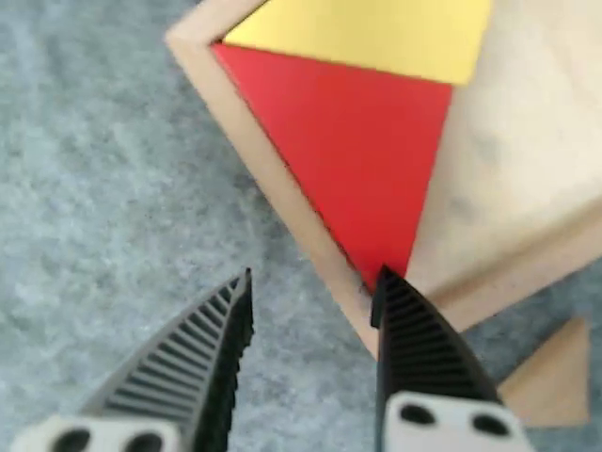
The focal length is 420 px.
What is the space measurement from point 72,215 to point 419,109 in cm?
12.0

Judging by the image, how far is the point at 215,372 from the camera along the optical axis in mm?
87

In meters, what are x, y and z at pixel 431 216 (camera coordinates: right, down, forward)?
(0.041, -0.003, 0.131)

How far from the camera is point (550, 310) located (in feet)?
0.439

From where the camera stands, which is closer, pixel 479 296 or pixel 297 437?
pixel 479 296

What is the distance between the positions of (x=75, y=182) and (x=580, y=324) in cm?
17.1

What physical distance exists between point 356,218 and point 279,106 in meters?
0.038

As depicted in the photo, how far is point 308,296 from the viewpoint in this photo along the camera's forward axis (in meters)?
0.143

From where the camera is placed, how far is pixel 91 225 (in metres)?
0.148

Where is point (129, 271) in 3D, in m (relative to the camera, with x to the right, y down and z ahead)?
(-0.060, 0.016, 0.150)

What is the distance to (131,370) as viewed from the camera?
0.086 meters

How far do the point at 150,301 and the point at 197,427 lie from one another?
0.085m

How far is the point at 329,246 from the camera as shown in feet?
0.426

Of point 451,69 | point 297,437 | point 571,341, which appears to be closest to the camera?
point 451,69

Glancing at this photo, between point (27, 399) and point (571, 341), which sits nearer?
point (571, 341)

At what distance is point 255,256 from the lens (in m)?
0.142

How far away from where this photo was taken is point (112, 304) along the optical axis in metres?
0.153

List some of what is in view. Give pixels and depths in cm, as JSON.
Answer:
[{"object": "wooden triangle", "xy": [550, 378], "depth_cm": 13.3}, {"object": "tray floor", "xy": [527, 180], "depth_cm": 12.6}]
